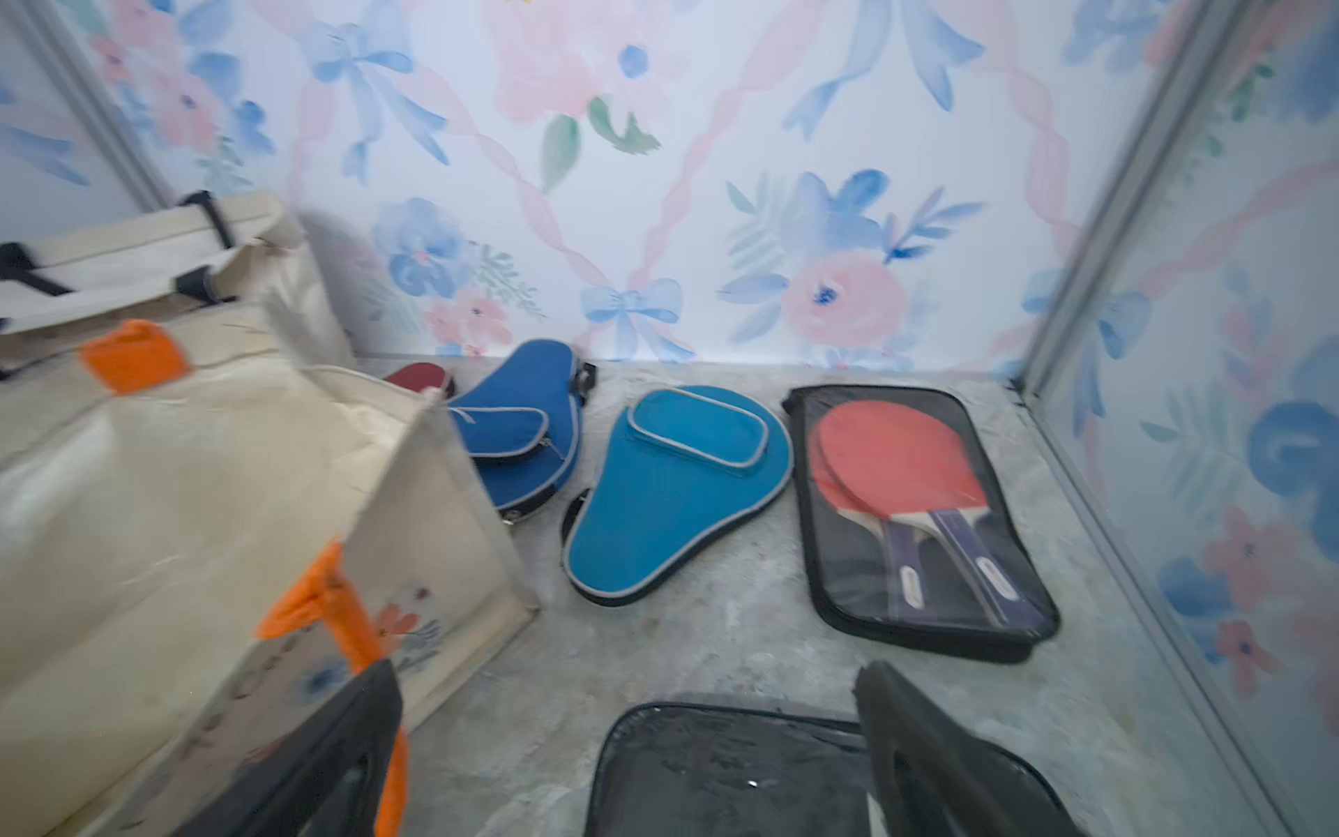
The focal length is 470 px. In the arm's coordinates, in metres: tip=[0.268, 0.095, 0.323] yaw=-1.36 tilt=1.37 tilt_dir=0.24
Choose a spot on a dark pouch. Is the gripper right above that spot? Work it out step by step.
Dark pouch: at (724, 768)
Spot straight below the gripper: below the picture
Gap right in the picture ≈ 0.027 m
Gap up in the picture ≈ 0.078 m
Picture right, in the arm's axes = (cos(yaw), sin(yaw)) = (cos(-1.36), sin(-1.36)) = (0.209, -0.978)
Picture up, in the arm's axes = (-sin(yaw), cos(yaw)) = (0.978, 0.209)
Move = gap right × picture right + gap up × picture up = 0.027 × (0.209, -0.978) + 0.078 × (0.978, 0.209) = (0.082, -0.010) m
Target = tip + move = (0.268, 0.095) + (0.082, -0.010) = (0.350, 0.085) m
Length of the move = √(0.082² + (-0.010)²) = 0.083 m
Lined up (within 0.02 m)? 0.083 ≥ 0.02, so no
